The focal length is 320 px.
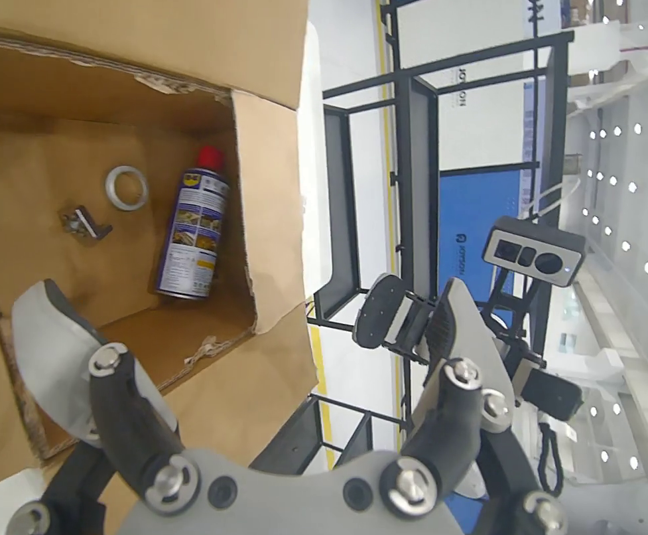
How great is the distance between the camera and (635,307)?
4.396m

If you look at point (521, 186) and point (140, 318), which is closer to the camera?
point (140, 318)

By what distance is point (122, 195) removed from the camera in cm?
33.3

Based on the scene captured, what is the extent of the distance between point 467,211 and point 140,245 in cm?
290.7

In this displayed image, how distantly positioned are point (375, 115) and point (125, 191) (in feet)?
9.135

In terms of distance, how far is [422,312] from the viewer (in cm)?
26.0

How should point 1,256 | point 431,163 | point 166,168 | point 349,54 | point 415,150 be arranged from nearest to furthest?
point 1,256 < point 166,168 < point 415,150 < point 431,163 < point 349,54

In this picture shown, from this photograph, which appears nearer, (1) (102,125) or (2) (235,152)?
(1) (102,125)

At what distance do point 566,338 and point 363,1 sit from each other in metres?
5.279

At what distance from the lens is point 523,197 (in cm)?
261.4

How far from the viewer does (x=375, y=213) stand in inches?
112.89

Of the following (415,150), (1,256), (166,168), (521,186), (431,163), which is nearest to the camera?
(1,256)

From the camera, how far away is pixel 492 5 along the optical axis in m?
2.342

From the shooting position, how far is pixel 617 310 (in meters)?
4.708

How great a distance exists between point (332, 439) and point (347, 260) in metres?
1.427

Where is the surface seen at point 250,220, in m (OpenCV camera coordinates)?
(-0.071, -0.045, 0.303)

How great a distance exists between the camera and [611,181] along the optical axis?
4.728 meters

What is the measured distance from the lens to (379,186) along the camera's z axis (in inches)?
114.34

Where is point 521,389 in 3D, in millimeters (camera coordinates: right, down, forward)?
(131, 81, 217)

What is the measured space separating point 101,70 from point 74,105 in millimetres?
97

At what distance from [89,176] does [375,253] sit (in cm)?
271.0

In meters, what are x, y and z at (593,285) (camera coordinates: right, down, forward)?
(4.053, 0.262, 4.956)
